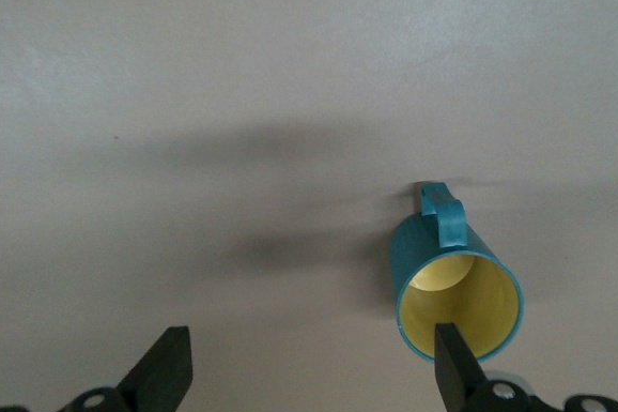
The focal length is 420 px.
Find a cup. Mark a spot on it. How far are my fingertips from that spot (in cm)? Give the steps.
Where the fingertips would meet: at (315, 330), depth ~ 16.4 cm
Cup: at (448, 276), depth ~ 34.8 cm
Ahead = object depth - fingertip depth = 34.8 - 16.4 = 18.4 cm
Right of the fingertips ~ 10.0 cm
Down from the fingertips ~ 2.2 cm
Straight-line distance = sqrt(ahead**2 + right**2 + down**2) = sqrt(18.4**2 + 10.0**2 + 2.2**2) = 21.1 cm
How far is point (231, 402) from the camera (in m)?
0.394
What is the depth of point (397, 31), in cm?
30.8
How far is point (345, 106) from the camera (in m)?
0.323
